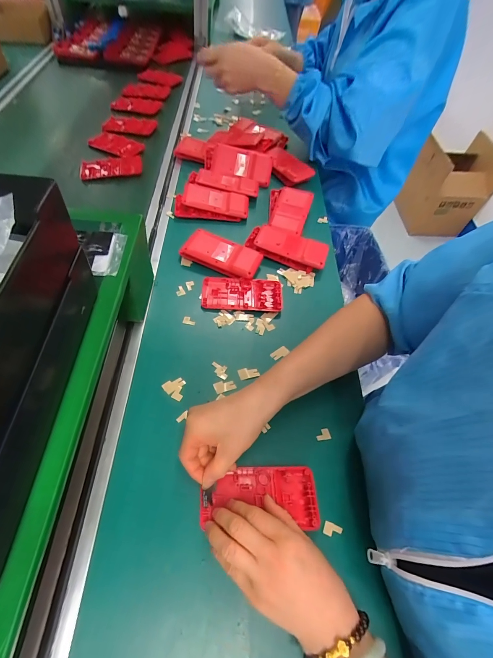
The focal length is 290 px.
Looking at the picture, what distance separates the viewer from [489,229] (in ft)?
0.930

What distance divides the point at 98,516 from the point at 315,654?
22.3 centimetres

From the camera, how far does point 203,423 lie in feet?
0.884

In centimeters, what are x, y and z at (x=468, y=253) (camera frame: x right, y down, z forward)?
(18.3, -5.8, 27.8)

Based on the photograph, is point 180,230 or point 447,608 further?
point 180,230

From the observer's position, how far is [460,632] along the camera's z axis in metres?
0.167

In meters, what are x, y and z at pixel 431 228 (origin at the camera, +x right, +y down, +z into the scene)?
(0.953, -0.497, 1.752)

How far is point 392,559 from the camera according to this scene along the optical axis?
0.221 meters

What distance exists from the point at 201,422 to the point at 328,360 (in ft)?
0.491

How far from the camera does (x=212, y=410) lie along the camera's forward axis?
278mm

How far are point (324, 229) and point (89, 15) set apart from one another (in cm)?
118.6

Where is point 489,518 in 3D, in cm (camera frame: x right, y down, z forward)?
(14.6, 11.8, 17.9)

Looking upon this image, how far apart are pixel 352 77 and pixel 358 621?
796mm

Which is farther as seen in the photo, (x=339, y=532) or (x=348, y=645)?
(x=339, y=532)

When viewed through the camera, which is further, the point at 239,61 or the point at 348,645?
the point at 239,61

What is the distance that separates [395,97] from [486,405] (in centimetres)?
70.9

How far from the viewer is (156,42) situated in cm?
105.8

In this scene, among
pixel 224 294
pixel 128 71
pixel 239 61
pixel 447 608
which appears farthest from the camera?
pixel 128 71

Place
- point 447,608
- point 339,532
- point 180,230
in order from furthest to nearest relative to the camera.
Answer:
point 180,230 → point 339,532 → point 447,608

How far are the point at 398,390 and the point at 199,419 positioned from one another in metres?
0.182

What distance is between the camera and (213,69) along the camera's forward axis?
66.7 centimetres

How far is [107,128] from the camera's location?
0.731 m

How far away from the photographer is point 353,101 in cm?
63.3
